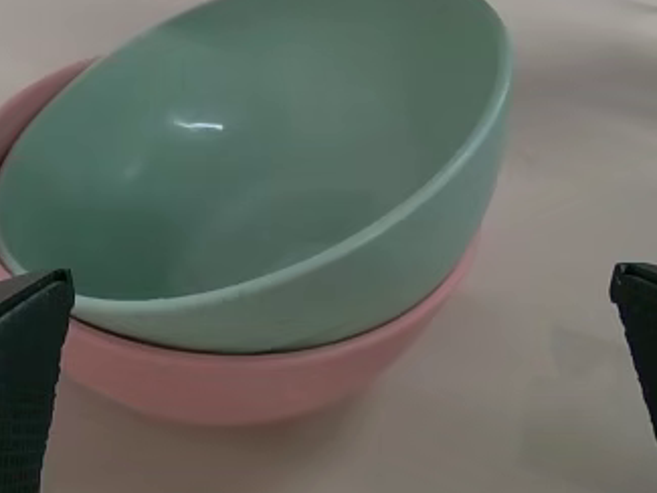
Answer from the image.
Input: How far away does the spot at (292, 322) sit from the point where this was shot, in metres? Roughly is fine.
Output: 0.15 m
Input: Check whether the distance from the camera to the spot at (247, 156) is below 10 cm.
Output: No
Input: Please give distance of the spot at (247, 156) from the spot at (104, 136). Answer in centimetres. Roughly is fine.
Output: 5 cm
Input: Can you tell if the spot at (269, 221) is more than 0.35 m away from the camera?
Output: No
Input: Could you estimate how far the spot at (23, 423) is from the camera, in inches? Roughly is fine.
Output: 3 in
